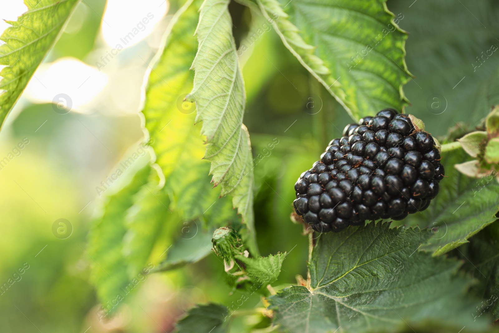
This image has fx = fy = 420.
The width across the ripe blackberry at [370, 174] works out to two centimetres.
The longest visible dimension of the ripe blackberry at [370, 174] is three centimetres.
